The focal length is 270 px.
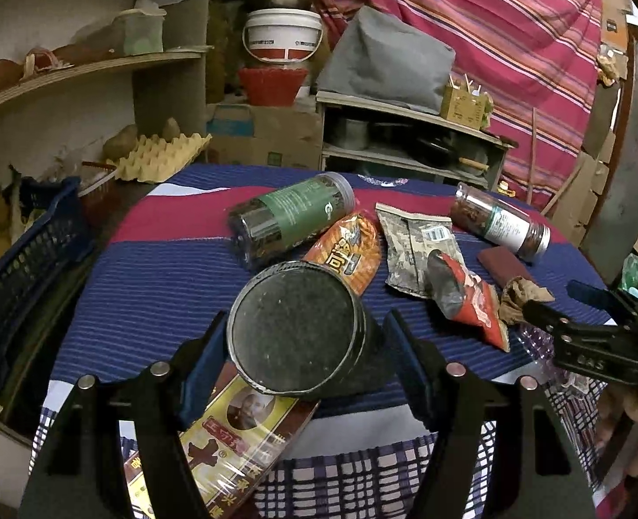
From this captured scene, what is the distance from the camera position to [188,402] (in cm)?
6.2

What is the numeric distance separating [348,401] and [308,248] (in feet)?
0.491

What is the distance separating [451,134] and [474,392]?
1.172m

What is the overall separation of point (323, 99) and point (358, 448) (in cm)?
89.8

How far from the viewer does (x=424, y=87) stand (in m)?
0.770

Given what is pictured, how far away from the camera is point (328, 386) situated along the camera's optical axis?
0.098 m

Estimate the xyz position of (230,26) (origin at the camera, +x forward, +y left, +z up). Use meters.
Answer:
(0.728, 0.334, 0.906)

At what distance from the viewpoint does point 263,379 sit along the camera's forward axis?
9.4 cm

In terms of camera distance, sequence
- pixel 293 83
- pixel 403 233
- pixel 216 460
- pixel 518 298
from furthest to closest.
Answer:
pixel 293 83 → pixel 403 233 → pixel 518 298 → pixel 216 460

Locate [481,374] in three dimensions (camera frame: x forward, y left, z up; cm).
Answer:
(17.4, -12.9, -9.2)

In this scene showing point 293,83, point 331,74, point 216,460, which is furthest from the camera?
point 331,74

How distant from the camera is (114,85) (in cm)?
48.9

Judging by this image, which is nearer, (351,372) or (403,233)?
(351,372)

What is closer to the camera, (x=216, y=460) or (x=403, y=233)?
(x=216, y=460)

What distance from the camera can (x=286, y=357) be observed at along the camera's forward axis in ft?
0.318

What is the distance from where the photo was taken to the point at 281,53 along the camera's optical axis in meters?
0.768

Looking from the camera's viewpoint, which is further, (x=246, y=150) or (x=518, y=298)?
(x=246, y=150)

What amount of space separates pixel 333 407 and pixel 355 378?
0.058 metres

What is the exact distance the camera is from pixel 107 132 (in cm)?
52.6

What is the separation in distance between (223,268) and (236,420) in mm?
141

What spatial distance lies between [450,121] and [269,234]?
3.023 ft

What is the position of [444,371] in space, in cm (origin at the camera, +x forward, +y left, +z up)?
(7.3, -3.9, -3.5)

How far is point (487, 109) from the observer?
0.898 m
